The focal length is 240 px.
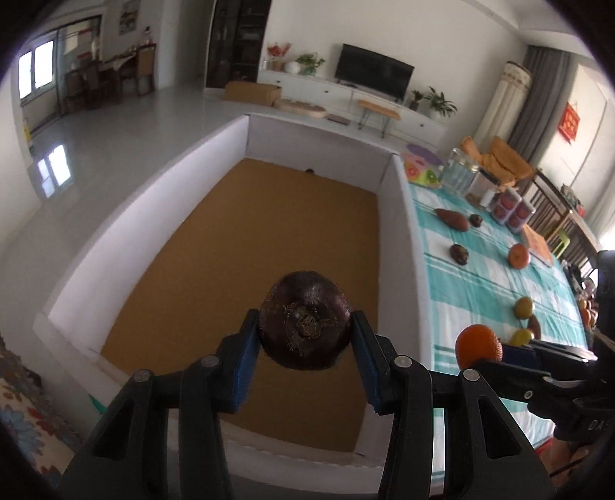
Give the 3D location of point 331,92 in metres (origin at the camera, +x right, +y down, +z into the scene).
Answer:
(0.313, -1.876, 2.281)

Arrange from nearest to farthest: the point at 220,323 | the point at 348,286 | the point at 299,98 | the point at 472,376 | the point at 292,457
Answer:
the point at 472,376, the point at 292,457, the point at 220,323, the point at 348,286, the point at 299,98

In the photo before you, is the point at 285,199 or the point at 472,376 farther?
the point at 285,199

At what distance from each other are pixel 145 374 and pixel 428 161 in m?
2.688

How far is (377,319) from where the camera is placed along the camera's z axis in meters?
0.274

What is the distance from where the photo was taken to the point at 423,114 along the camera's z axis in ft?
7.417

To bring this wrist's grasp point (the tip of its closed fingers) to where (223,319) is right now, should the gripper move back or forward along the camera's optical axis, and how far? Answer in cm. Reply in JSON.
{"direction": "forward", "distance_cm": 10.7}

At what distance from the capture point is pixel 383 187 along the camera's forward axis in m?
0.416

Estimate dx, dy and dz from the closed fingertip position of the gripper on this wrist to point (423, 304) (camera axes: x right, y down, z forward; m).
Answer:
(0.101, 0.008, 0.052)

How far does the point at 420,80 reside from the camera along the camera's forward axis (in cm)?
199.1

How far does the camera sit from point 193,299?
242 millimetres

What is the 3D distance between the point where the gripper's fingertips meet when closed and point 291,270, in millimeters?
169

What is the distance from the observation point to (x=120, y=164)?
1276 mm

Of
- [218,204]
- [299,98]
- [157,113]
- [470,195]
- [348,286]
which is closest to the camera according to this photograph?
[348,286]

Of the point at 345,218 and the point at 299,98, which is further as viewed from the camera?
the point at 299,98

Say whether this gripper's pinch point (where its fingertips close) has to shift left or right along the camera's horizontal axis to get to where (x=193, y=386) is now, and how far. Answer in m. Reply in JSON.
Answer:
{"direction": "left", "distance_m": 0.036}

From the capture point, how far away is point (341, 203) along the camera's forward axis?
41.1cm

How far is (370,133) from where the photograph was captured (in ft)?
7.496

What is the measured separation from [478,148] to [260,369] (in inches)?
124.16

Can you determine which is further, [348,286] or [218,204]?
[218,204]

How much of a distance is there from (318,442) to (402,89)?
3.112 m

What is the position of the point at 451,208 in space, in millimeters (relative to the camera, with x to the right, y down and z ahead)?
(381, -119, 525)

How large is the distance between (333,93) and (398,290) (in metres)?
2.809

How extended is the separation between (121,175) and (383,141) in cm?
240.5

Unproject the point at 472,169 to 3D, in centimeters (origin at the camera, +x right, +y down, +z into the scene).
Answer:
(45.5, -23.1, 49.5)

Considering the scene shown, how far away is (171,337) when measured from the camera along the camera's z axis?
0.683 feet

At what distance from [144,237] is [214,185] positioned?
0.177 m
